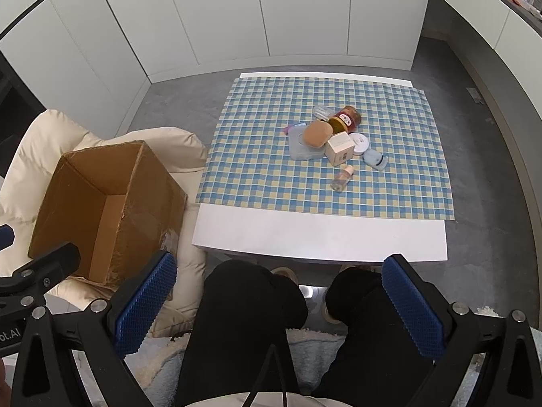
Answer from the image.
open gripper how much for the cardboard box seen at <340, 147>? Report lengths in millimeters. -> 69 millimeters
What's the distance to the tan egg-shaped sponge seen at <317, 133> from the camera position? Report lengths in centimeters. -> 53.7 centimeters
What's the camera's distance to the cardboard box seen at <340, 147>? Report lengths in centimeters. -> 52.1 centimeters
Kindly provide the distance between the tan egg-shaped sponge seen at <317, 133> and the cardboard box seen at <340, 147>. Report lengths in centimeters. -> 6.0 centimeters
